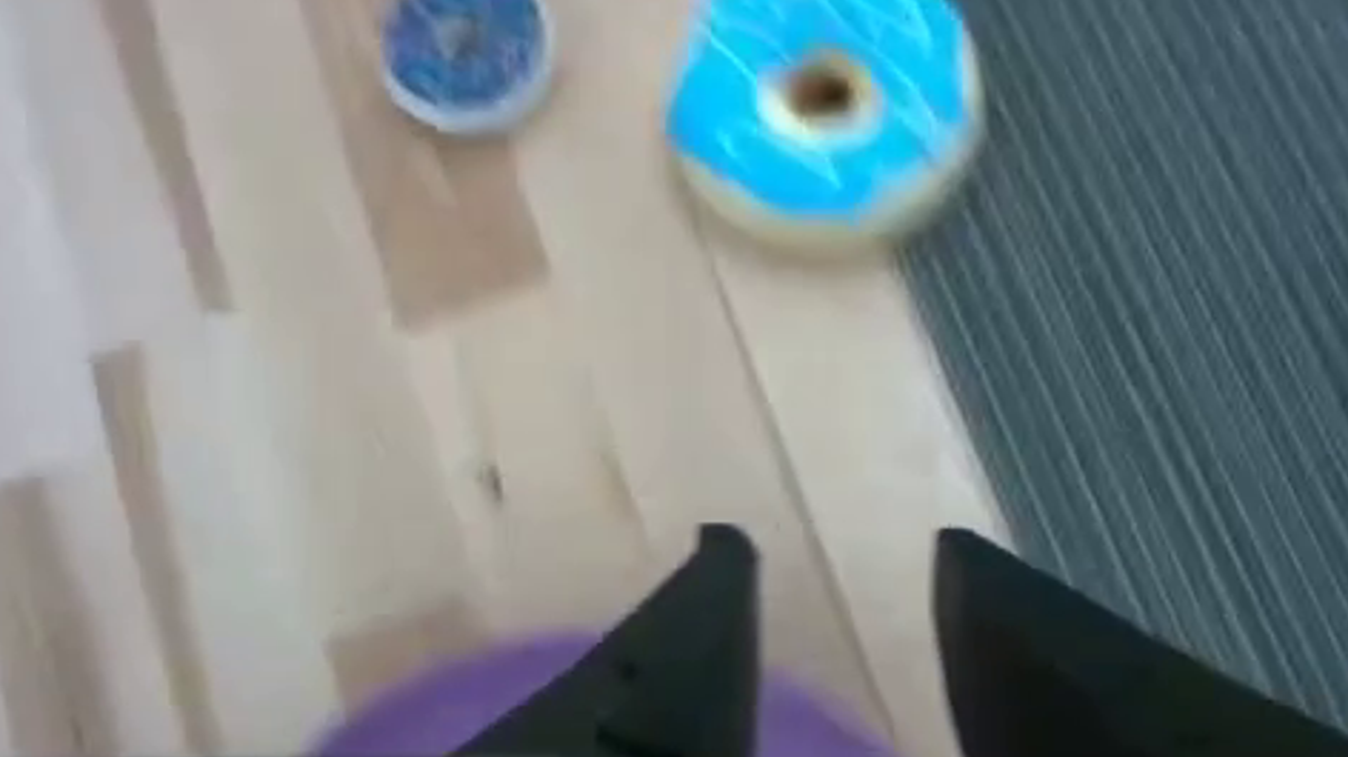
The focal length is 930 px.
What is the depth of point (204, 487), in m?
0.248
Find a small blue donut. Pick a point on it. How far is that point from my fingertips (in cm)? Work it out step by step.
Where the fingertips would meet: at (859, 562), depth ≈ 10.9 cm
Small blue donut: at (466, 29), depth ≈ 25.6 cm
Ahead = object depth - fingertip depth = 25.6 - 10.9 = 14.7 cm
Right of the fingertips ≈ -9.4 cm
Down from the fingertips ≈ -12.2 cm
Distance = √(ahead² + right² + down²) = √(14.7² + (-9.4)² + (-12.2)²) = 21.3 cm
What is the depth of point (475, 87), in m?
0.254
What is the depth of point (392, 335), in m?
0.254
